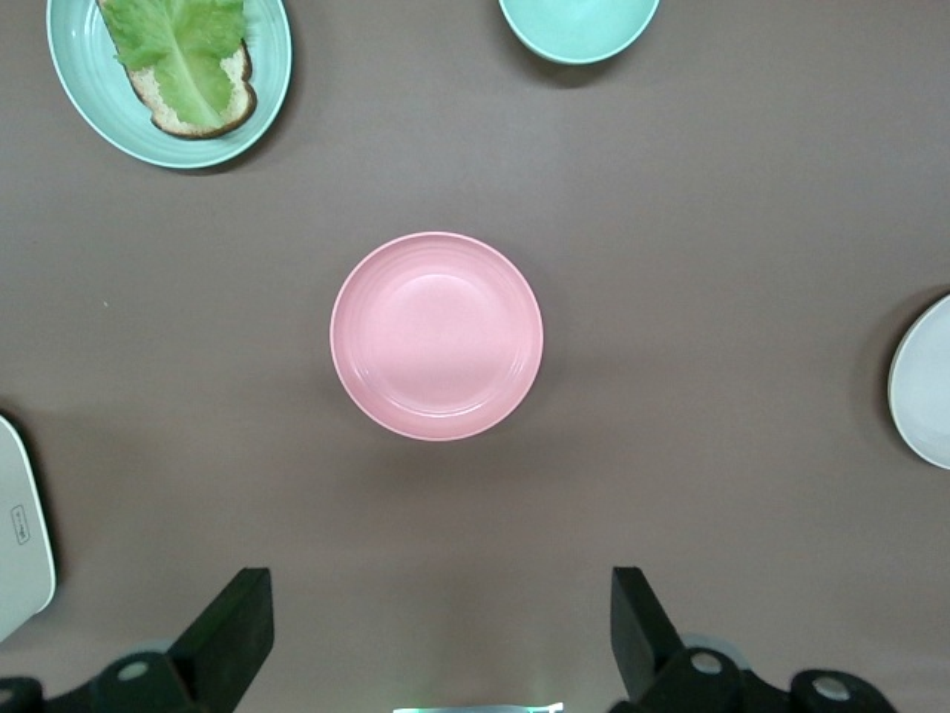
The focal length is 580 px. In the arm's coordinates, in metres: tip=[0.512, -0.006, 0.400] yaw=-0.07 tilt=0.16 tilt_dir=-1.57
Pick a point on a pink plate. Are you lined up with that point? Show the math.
Pink plate: pixel (437, 333)
Spot straight below the gripper: (463, 326)
Error right in the image ≈ -0.026 m
Error up in the image ≈ -0.006 m
Image right, in the arm's axes = (cos(yaw), sin(yaw)) = (cos(-0.07), sin(-0.07)) = (0.998, -0.070)
Image up, in the arm's axes = (-sin(yaw), cos(yaw)) = (0.070, 0.998)
Move = error right × image right + error up × image up = -0.026 × (0.998, -0.070) + (-0.006) × (0.070, 0.998) = (-0.026, -0.004) m
New position = tip + move = (0.512, -0.006) + (-0.026, -0.004) = (0.486, -0.010) m
Distance to move = √((-0.026)² + (-0.004)²) = 0.026 m
Lined up (within 0.02 m)? 0.026 ≥ 0.02, so no
